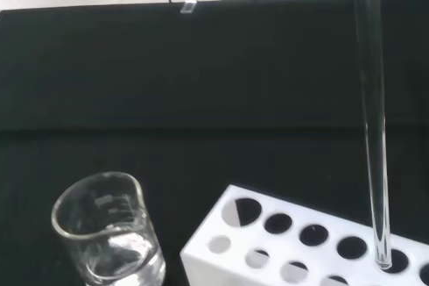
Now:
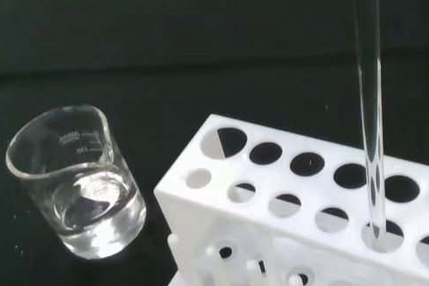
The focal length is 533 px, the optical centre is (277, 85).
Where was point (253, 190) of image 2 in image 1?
[267, 257]
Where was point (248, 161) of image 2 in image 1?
[263, 231]
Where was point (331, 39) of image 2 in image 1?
[334, 111]
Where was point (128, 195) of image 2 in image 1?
[152, 253]
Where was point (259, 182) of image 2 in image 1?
[273, 250]
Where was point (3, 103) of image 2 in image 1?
[35, 159]
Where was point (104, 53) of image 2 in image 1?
[127, 115]
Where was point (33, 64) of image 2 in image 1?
[62, 123]
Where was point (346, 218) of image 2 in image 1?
[347, 285]
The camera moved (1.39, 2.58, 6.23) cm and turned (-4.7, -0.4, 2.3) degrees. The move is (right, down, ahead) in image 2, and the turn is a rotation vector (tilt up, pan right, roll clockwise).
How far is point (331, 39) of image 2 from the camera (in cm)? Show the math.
Same point in image 1: (334, 111)
Lens distortion: small
With the camera's turn undone = (334, 111) rotated by (4.7, 0.4, -2.3) degrees = (338, 65)
Parallax in y = 65 − 39 = 26 px
Pixels from centre = 65 − 85 = -20 px
Depth = (focal length × move down − pixels from centre × move ahead) ÷ parallax = (533 × 2.58 − (-20) × 6.23) ÷ 26 = (1375.14 − (-124.6)) ÷ 26 = 1499.74 ÷ 26 = 57.7 cm
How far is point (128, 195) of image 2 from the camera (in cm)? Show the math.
Same point in image 1: (152, 253)
Lens distortion: small
With the camera's turn undone = (152, 253) rotated by (4.7, 0.4, -2.3) degrees = (164, 210)
Parallax in x = 164 − 128 = 36 px
Pixels from centre = 164 − 277 = -113 px
Depth = (focal length × move right − pixels from centre × move ahead) ÷ parallax = (533 × 1.39 − (-113) × 6.23) ÷ 36 = (740.87 − (-703.99)) ÷ 36 = 1444.86 ÷ 36 = 40.1 cm
